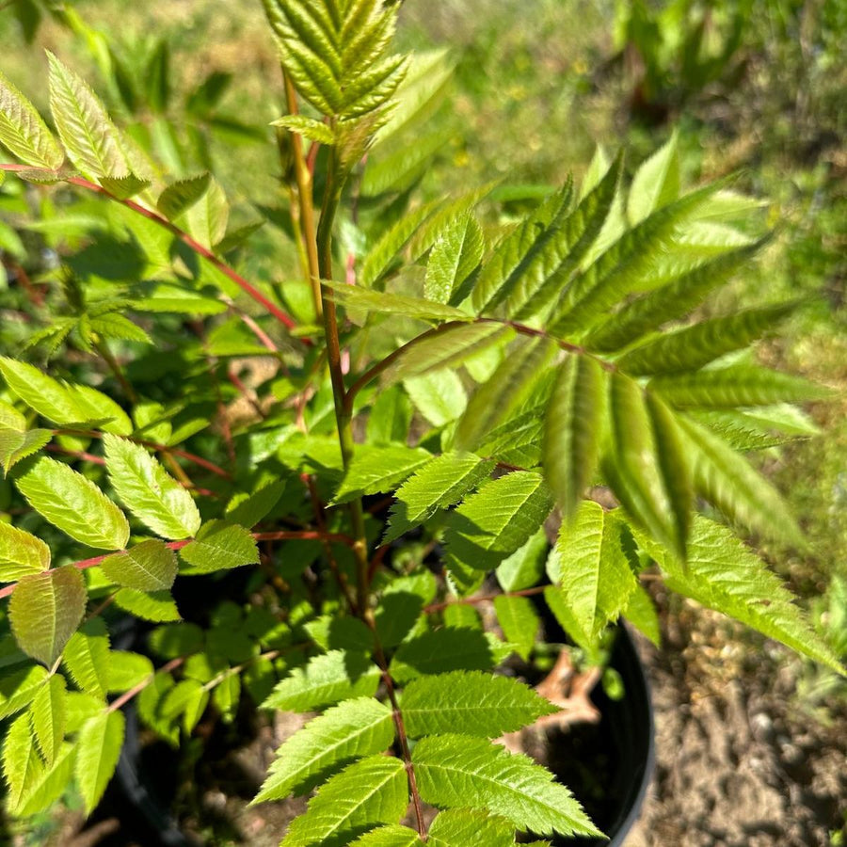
farther item, pixel (375, 87) vs the green leaflet located at (702, 341): pixel (375, 87)
viewer distance to pixel (170, 518): 394 mm
pixel (86, 497) distance from viewpoint: 383 mm
estimated 3D distance, pixel (761, 616) to the green leaflet located at (702, 341): 123 mm
pixel (86, 497) → pixel (170, 518) length: 33 mm
pixel (761, 616) observed depth: 352 mm
